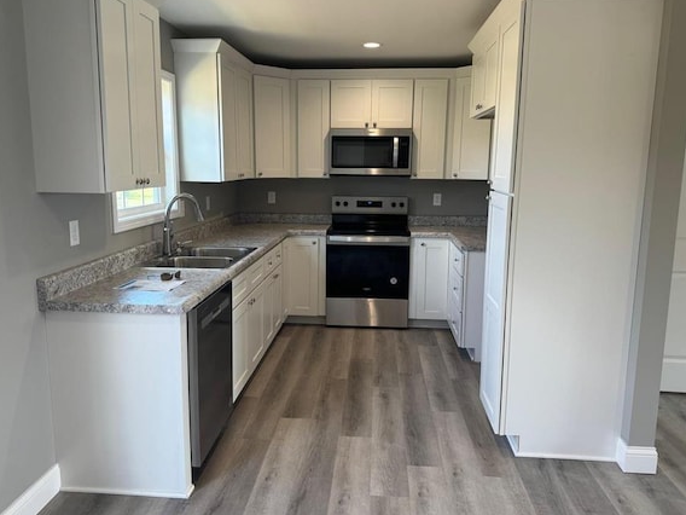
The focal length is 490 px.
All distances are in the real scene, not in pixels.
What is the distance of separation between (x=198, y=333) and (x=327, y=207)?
9.73 ft

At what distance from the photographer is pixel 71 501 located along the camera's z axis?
7.22ft

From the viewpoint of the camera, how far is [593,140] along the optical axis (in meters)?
2.30

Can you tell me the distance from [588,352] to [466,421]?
84 centimetres

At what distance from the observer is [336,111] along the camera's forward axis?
180 inches

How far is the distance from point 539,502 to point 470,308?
168cm

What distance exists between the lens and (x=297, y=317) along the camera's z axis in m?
4.67

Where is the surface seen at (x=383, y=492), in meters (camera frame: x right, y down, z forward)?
(0.19, 1.08, 2.29)

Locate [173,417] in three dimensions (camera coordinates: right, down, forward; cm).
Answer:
(-75, 70, 217)

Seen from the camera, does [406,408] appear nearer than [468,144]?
Yes

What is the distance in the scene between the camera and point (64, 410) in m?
2.20

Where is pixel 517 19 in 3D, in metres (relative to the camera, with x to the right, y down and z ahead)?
(0.82, -1.11, 2.27)

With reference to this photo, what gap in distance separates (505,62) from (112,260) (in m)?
2.31

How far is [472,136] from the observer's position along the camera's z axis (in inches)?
175

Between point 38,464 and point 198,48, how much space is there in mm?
2704

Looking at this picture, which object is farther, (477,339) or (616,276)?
(477,339)

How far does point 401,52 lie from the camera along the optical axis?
415 cm

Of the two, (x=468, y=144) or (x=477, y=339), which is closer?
(x=477, y=339)

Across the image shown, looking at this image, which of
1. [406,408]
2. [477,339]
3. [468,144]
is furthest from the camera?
[468,144]

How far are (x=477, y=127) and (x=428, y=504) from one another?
10.7 ft

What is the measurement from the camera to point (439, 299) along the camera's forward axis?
176 inches

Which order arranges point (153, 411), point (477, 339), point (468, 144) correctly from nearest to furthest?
point (153, 411) → point (477, 339) → point (468, 144)

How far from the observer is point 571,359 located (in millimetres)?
2494
